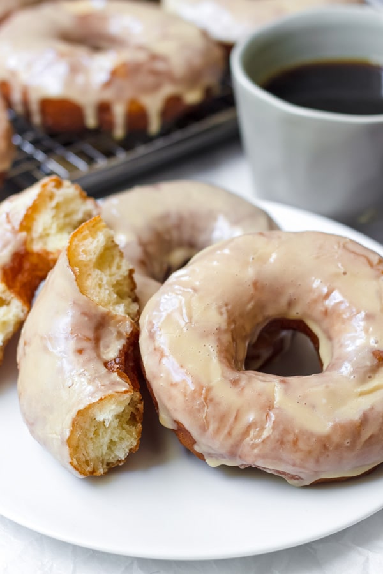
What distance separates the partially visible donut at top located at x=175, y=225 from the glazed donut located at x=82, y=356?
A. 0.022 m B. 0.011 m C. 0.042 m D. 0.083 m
D.
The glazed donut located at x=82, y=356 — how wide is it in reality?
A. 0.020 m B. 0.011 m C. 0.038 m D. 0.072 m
C.
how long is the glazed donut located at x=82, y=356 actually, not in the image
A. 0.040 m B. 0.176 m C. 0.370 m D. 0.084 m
D.
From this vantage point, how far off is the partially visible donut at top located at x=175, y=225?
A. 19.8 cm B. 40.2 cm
B.
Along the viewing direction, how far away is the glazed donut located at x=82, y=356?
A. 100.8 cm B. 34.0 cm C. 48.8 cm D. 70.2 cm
B.
